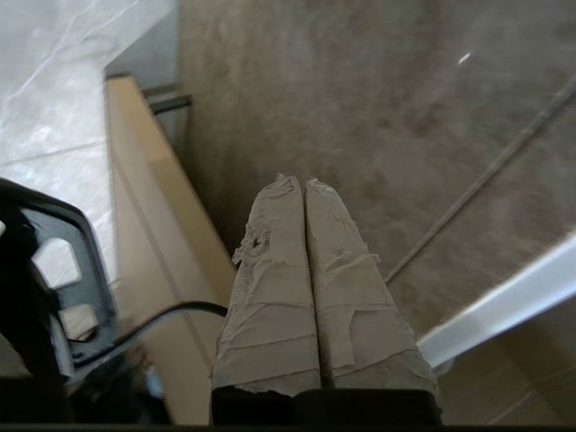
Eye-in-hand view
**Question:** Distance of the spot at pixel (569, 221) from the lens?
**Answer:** Approximately 26 cm.

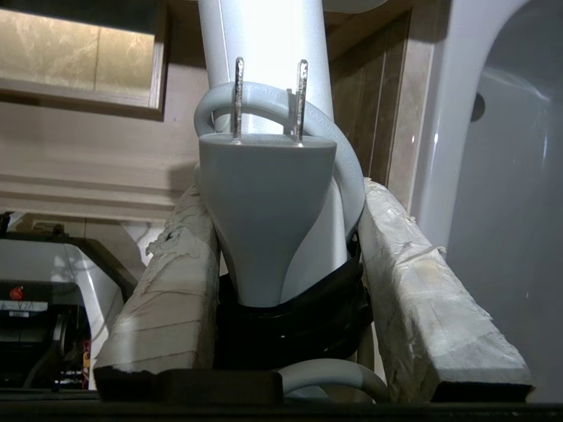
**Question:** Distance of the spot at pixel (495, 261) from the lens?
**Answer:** Approximately 103 cm.

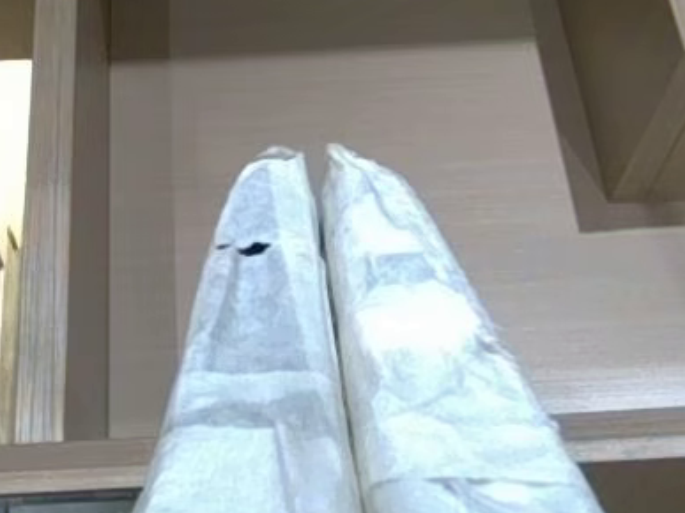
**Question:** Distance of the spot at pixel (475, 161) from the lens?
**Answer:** Approximately 58 cm.

